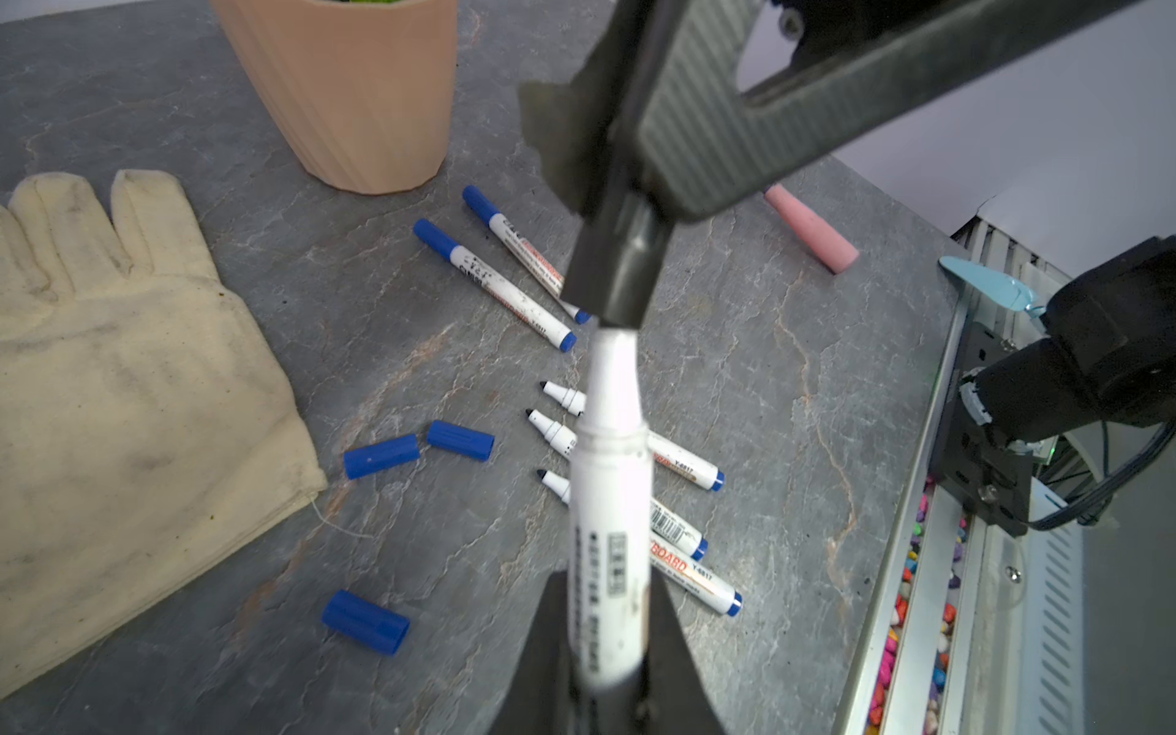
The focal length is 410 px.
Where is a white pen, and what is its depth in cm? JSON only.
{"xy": [435, 238], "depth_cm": 28.8}
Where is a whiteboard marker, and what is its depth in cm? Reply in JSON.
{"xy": [484, 207], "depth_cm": 31.2}
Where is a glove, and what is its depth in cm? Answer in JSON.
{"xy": [157, 450], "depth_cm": 19.3}
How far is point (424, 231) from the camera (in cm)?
28.9
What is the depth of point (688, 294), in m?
0.34
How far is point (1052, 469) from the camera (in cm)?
34.6
